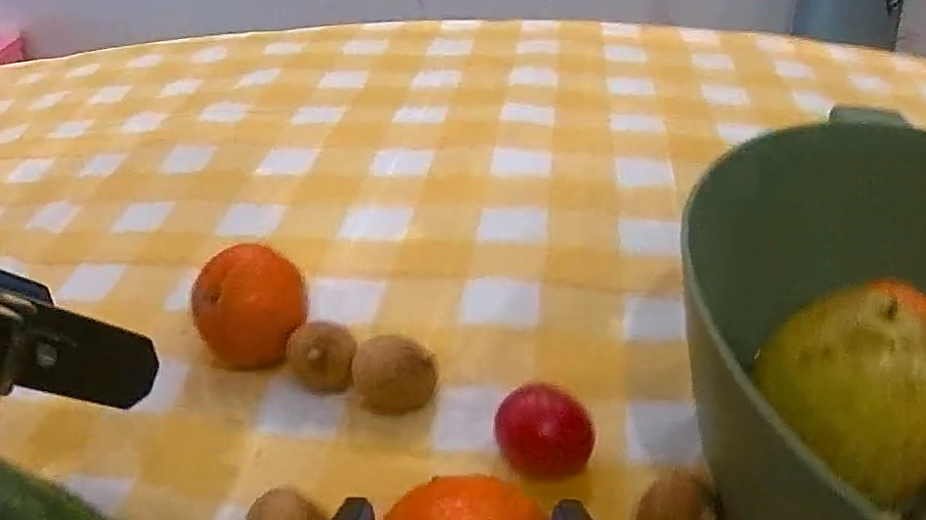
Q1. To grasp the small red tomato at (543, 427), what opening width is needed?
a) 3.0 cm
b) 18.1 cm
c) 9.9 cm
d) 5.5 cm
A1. a

